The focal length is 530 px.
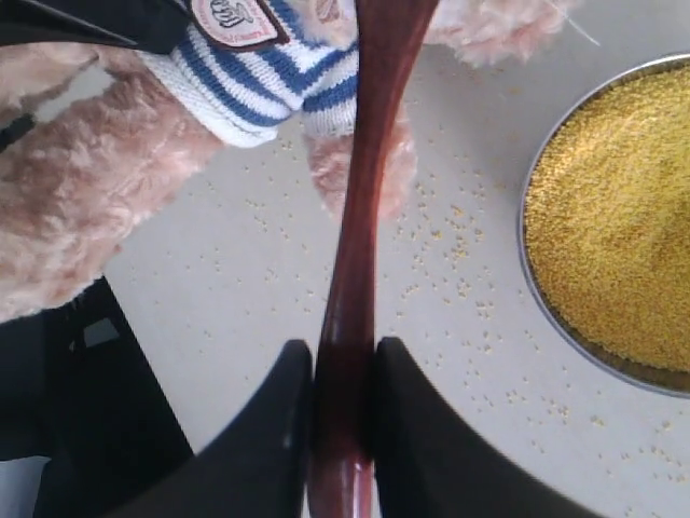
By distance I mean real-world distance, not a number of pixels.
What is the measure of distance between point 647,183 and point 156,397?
31.1cm

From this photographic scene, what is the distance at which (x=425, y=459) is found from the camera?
0.237 feet

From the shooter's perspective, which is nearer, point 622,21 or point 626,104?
point 626,104

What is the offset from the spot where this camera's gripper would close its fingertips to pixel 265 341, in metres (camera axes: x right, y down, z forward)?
(-0.048, 0.034, 0.211)

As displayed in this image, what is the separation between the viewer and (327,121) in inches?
8.45

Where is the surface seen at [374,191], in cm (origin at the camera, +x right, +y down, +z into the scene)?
(0.6, -0.9, 10.4)

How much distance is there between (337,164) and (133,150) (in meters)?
0.084

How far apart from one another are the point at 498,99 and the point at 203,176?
186mm

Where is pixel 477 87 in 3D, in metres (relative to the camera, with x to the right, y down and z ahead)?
(0.075, -0.083, 0.298)

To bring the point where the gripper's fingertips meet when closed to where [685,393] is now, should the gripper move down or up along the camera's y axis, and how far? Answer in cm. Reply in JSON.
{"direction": "down", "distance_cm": 3.1}

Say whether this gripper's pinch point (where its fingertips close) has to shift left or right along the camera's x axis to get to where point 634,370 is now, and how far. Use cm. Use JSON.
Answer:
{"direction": "right", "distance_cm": 12.5}

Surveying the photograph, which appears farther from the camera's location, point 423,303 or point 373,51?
point 423,303

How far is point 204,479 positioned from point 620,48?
11.65 inches

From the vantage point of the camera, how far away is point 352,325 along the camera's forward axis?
0.335 ft

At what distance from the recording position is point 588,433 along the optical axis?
283 millimetres

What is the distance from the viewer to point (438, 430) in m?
0.081

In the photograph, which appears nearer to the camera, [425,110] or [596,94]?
[596,94]

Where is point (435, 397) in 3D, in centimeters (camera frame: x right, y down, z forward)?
(1.6, 2.8, 9.1)

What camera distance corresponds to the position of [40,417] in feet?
1.441

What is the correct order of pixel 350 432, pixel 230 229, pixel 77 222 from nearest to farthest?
pixel 350 432 < pixel 77 222 < pixel 230 229

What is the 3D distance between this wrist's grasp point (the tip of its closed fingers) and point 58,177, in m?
0.147

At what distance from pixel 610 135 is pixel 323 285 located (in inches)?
6.78

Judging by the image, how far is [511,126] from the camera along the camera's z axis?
0.293 m

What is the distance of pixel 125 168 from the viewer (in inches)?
8.58

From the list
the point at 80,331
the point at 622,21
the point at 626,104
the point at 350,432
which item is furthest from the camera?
the point at 80,331

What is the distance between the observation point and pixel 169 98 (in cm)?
21.9

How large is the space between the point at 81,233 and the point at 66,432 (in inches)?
12.10
